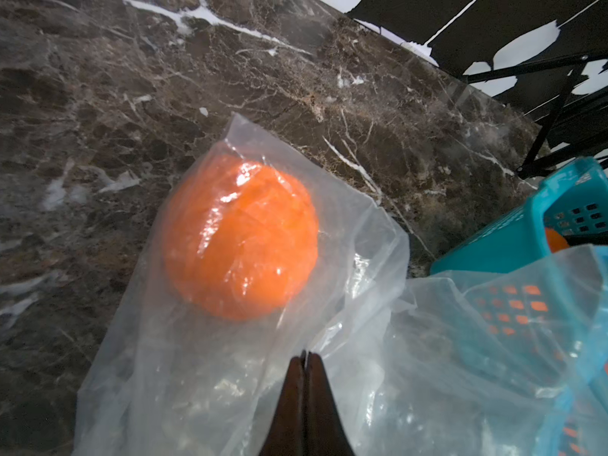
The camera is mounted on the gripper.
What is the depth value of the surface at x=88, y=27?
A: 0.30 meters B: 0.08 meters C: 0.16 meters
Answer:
C: 0.16 meters
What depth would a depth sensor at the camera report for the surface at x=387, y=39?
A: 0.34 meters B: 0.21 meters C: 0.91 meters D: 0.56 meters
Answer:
A: 0.34 meters
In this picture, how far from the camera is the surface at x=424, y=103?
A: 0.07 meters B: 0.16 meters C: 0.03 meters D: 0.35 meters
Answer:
D: 0.35 meters
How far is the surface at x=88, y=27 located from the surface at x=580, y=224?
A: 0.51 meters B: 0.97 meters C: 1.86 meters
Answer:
A: 0.51 meters
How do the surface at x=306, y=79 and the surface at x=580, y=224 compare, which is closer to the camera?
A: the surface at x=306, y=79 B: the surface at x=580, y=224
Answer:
A: the surface at x=306, y=79
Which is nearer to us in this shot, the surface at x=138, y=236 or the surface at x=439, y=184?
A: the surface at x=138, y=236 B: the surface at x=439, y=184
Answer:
A: the surface at x=138, y=236
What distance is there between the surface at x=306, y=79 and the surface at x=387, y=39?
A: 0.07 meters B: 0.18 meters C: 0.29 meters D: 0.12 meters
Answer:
B: 0.18 meters
